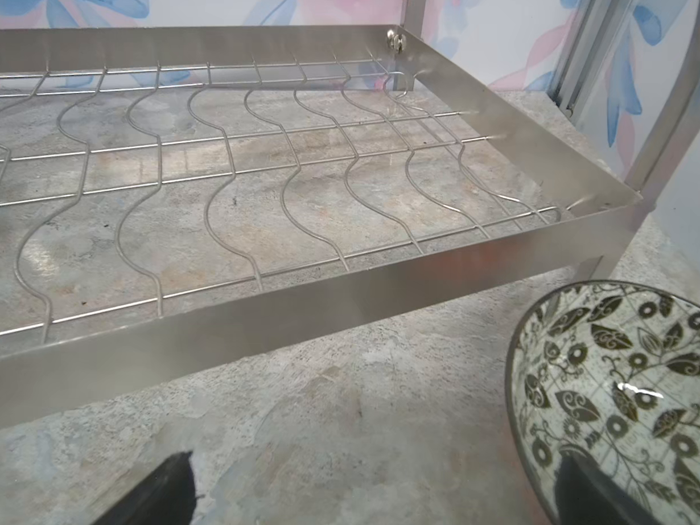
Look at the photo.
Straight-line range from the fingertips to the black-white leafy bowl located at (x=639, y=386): 14.7 centimeters.
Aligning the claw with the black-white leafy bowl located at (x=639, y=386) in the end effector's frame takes 12.3 centimeters to the right and 4.2 centimeters down.
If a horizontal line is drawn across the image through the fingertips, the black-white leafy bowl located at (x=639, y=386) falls above it.
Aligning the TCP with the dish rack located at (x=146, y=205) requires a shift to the left.
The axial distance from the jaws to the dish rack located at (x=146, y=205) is 18.5 centimeters.
